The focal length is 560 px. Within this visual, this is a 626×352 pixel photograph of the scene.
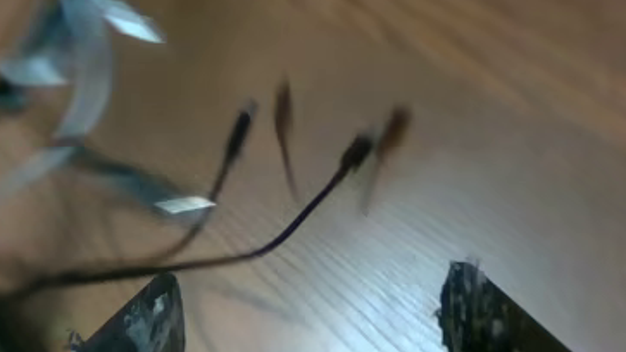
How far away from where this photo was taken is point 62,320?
497mm

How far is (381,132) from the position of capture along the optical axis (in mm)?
340

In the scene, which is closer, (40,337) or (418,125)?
(418,125)

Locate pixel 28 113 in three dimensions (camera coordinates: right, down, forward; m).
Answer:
(-0.276, -0.061, 0.531)

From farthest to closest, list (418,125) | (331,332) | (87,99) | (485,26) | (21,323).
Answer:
(21,323) → (87,99) → (331,332) → (418,125) → (485,26)

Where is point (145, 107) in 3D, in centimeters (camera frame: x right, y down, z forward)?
(-13.5, -5.5, 44.6)

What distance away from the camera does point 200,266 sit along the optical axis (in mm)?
413

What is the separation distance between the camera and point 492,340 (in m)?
0.07

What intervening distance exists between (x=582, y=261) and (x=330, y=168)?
150mm

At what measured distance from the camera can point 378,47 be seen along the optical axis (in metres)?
0.34

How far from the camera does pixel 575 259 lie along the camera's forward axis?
0.29 meters

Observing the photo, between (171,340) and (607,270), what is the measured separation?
0.827 ft

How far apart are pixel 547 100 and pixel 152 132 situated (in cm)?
29.1

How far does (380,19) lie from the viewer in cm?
34.0

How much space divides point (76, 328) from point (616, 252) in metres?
0.42

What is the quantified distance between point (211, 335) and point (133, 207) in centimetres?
12.1

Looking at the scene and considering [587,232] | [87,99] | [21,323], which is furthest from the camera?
[21,323]

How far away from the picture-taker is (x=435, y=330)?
1.062 ft

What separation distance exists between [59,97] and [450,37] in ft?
1.20

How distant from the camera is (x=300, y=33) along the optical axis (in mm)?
370

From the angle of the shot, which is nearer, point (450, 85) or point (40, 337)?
point (450, 85)

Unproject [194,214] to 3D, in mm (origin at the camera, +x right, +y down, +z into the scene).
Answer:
(-88, 28, 417)

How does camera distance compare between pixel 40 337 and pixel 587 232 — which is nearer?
pixel 587 232
